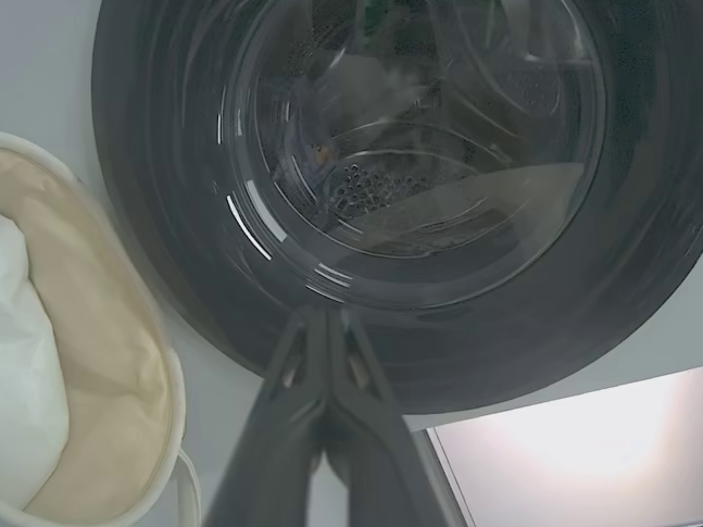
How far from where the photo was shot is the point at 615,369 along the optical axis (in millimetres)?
459

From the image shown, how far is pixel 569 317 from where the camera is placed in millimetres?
439

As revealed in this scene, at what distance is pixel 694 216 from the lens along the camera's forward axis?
0.39m

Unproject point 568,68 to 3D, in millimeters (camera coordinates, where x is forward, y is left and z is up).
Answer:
(412, -165, 149)

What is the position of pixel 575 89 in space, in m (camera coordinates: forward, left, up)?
(0.416, -0.171, 0.134)

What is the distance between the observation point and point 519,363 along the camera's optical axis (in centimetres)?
44.8

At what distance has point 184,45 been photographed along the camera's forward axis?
412 mm

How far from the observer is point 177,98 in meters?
0.43

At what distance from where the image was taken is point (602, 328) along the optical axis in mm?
429

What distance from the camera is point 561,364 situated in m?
0.44

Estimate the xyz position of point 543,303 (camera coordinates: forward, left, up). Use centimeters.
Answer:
(44.8, -15.7, -3.3)

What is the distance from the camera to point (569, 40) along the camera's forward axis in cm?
40.4
